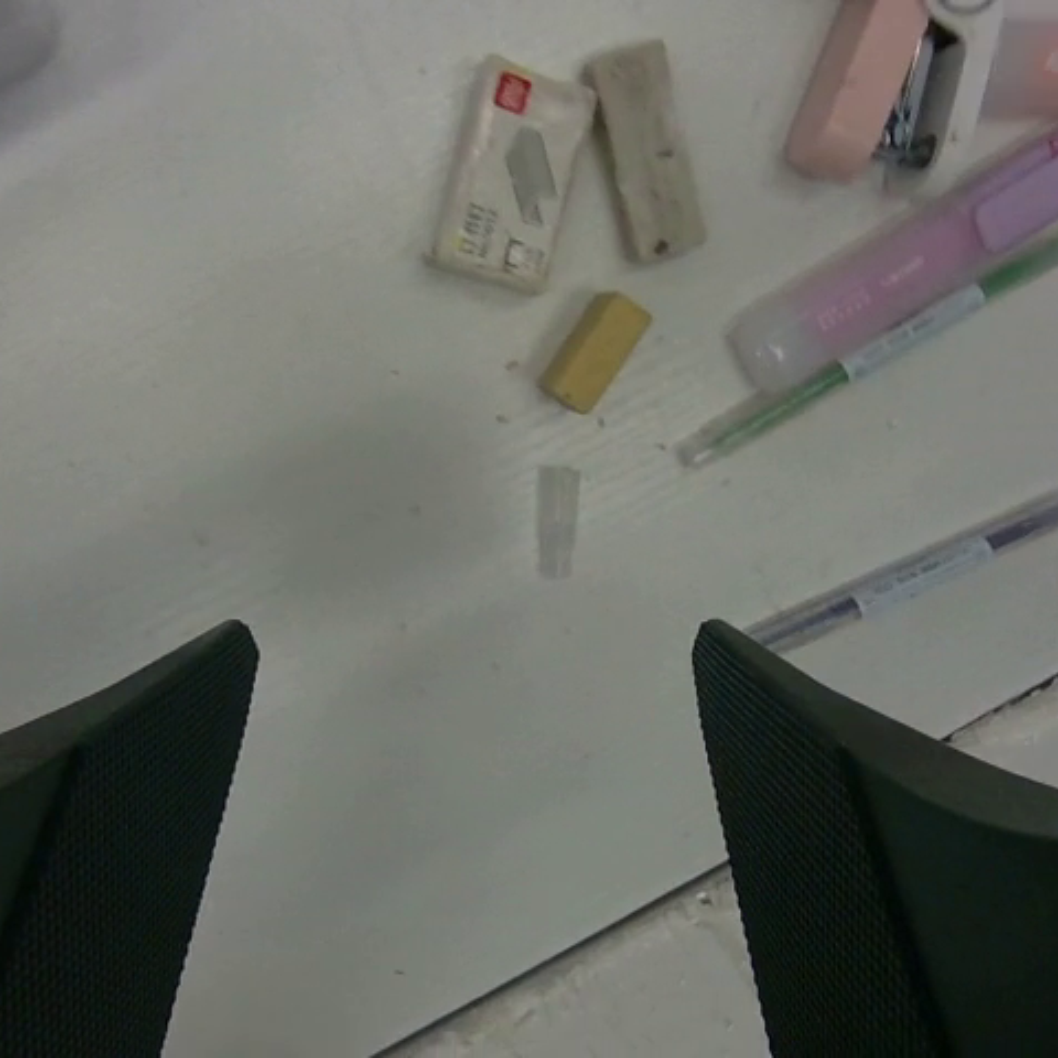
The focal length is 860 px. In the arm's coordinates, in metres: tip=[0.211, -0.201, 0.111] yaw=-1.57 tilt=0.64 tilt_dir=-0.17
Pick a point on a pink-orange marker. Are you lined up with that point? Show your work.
Pink-orange marker: pixel (1056, 67)
Going straight down, the gripper lands at: (428, 539)
Offset right in the picture ≈ 0.175 m
Offset up in the picture ≈ 0.135 m
Picture right, in the arm's axes = (cos(yaw), sin(yaw)) = (cos(-1.57), sin(-1.57)) = (0.001, -1.000)
Picture up, in the arm's axes = (-sin(yaw), cos(yaw)) = (1.000, 0.001)
Move = offset right * picture right + offset up * picture up = 0.175 * (0.001, -1.000) + 0.135 * (1.000, 0.001) = (0.135, -0.175) m
Target = tip + move = (0.211, -0.201) + (0.135, -0.175) = (0.346, -0.376) m
Distance to move = sqrt(0.135^2 + (-0.175)^2) = 0.221 m
Lined up (within 0.02 m)? 0.221 >= 0.02, so no
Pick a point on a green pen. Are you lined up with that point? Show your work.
Green pen: pixel (757, 417)
Going straight down, the gripper lands at: (428, 539)
Offset right in the picture ≈ 0.100 m
Offset up in the picture ≈ 0.036 m
Picture right, in the arm's axes = (cos(yaw), sin(yaw)) = (cos(-1.57), sin(-1.57)) = (0.001, -1.000)
Picture up, in the arm's axes = (-sin(yaw), cos(yaw)) = (1.000, 0.001)
Move = offset right * picture right + offset up * picture up = 0.100 * (0.001, -1.000) + 0.036 * (1.000, 0.001) = (0.036, -0.100) m
Target = tip + move = (0.211, -0.201) + (0.036, -0.100) = (0.247, -0.301) m
Distance to move = sqrt(0.036^2 + (-0.100)^2) = 0.106 m
Lined up (within 0.02 m)? 0.106 >= 0.02, so no
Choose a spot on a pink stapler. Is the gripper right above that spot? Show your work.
Pink stapler: pixel (895, 93)
Going straight down, the gripper lands at: (428, 539)
Offset right in the picture ≈ 0.121 m
Offset up in the picture ≈ 0.123 m
Picture right, in the arm's axes = (cos(yaw), sin(yaw)) = (cos(-1.57), sin(-1.57)) = (0.001, -1.000)
Picture up, in the arm's axes = (-sin(yaw), cos(yaw)) = (1.000, 0.001)
Move = offset right * picture right + offset up * picture up = 0.121 * (0.001, -1.000) + 0.123 * (1.000, 0.001) = (0.123, -0.121) m
Target = tip + move = (0.211, -0.201) + (0.123, -0.121) = (0.334, -0.322) m
Distance to move = sqrt(0.123^2 + (-0.121)^2) = 0.173 m
Lined up (within 0.02 m)? 0.173 >= 0.02, so no
